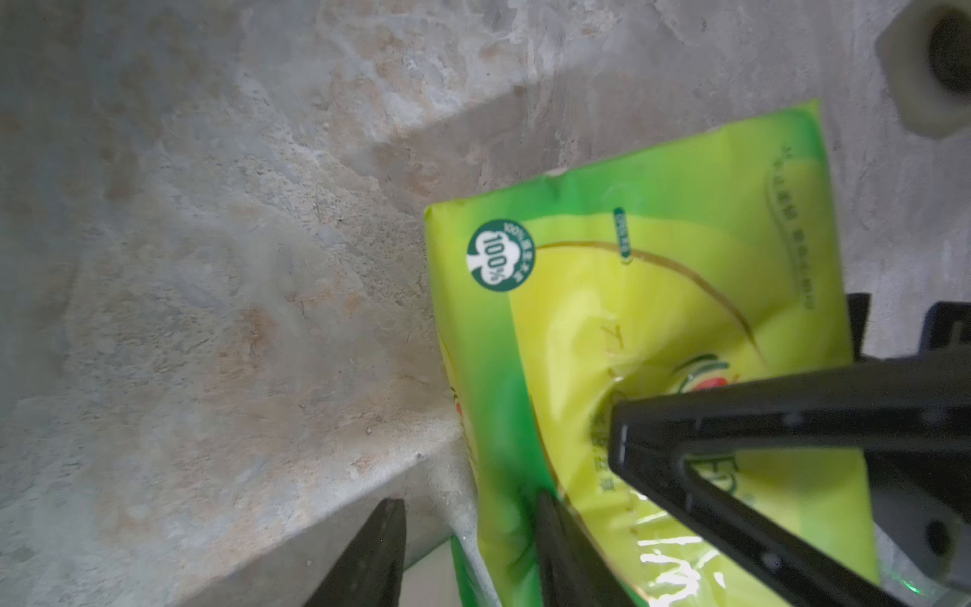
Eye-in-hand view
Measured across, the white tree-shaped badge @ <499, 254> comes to 1.8 centimeters.
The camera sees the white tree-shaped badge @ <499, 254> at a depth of 8.9 centimeters.
